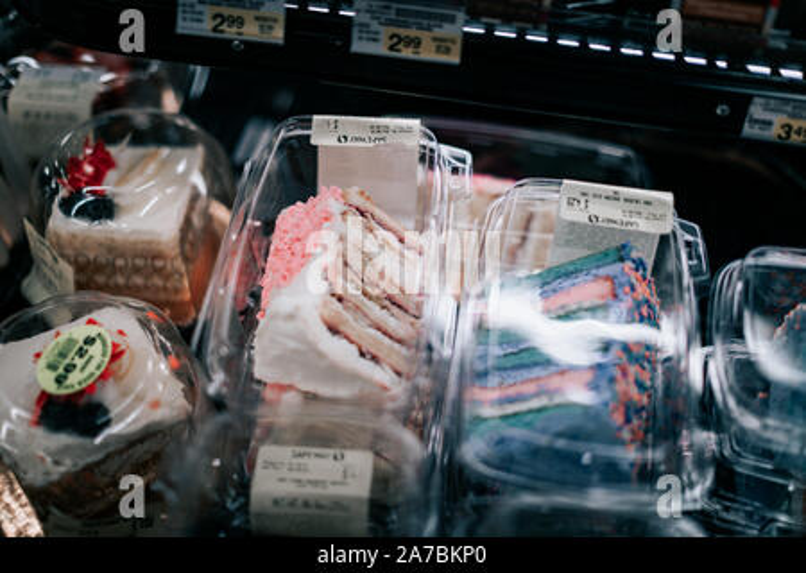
How much length does the yellow price tag at pixel (246, 24) have? Roughly is fine. Tell me briefly.
Answer: Approximately 39 mm.
Would the plastic clamshell container at pixel (572, 373) make it through a 83 mm-wide passage? True or false?
Answer: False.
How far apart are the plastic clamshell container at pixel (572, 373) and the yellow price tag at pixel (246, 24) in real space, point to point? Roughly is fine. Tell me briefly.
Answer: Around 245 mm.
Find the true width of the pink frosted cake slice at pixel (339, 298). Roughly is fine. Tell me briefly.
Answer: Maybe 82 mm.
Estimate the rainbow layered cake slice at pixel (565, 371)'s real width, not how big it looks in the image. Roughly is fine. Tell me briefly.
Answer: Roughly 93 mm.
